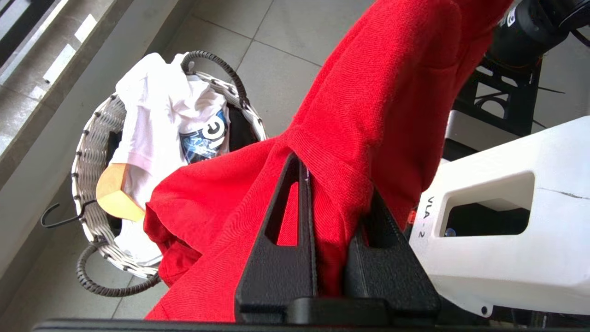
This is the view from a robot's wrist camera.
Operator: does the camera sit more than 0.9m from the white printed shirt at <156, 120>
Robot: no
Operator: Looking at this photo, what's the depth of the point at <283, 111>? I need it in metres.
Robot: 0.959
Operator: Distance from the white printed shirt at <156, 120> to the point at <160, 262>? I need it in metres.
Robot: 0.256
